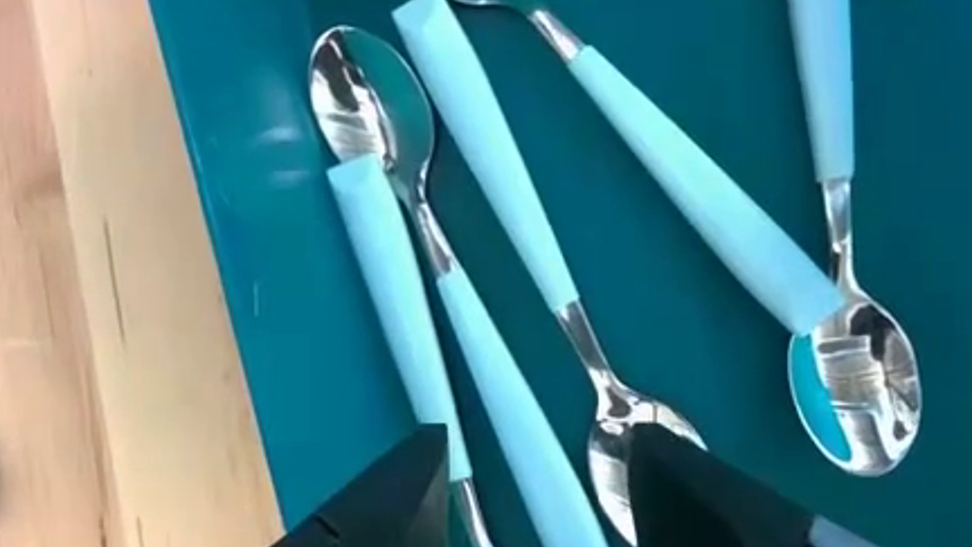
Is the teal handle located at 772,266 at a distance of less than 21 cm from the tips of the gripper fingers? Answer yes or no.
Yes.
